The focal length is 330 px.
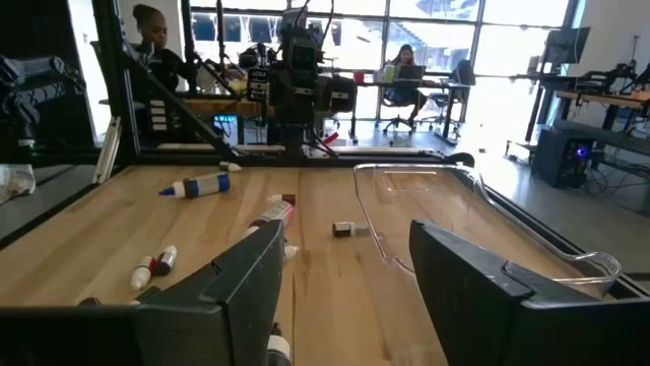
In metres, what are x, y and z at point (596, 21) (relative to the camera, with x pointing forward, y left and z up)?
(3.597, -2.992, 1.762)

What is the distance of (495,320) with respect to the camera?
6.4 cm

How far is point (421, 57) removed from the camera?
438.2 centimetres

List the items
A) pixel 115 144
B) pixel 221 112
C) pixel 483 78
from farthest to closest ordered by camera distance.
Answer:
pixel 483 78 → pixel 221 112 → pixel 115 144

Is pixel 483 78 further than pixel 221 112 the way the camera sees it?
Yes

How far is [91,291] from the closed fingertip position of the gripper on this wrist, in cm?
36.0

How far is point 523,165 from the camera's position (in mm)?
3826

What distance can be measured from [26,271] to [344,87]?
501 millimetres

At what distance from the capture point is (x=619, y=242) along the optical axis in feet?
7.308

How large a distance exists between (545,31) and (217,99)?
4.269 m

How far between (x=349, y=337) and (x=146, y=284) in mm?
227

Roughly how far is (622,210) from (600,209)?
0.560 ft

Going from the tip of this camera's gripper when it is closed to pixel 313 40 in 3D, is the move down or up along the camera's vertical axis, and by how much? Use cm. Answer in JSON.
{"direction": "up", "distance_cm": 25.9}

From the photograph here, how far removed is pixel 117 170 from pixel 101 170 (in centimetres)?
6.9

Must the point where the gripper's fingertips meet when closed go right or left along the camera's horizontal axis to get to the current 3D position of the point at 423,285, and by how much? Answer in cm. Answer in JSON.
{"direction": "right", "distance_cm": 1.8}

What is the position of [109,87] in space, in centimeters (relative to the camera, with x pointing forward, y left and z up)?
(67.6, 44.2, 19.5)

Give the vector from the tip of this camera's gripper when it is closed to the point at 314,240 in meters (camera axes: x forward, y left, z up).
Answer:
(0.354, 0.024, -0.062)

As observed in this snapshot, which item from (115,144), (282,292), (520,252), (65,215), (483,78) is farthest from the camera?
(483,78)

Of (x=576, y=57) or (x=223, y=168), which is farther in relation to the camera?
(x=576, y=57)

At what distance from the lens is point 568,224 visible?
2458mm

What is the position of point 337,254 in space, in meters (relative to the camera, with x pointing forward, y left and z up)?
(0.433, -0.018, -0.094)

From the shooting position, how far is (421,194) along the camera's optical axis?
0.631m

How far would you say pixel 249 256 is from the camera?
0.078 m

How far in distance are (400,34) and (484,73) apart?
1.253 m

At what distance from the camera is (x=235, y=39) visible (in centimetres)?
407.6

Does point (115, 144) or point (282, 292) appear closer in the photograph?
point (282, 292)

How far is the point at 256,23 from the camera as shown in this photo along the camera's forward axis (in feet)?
13.207
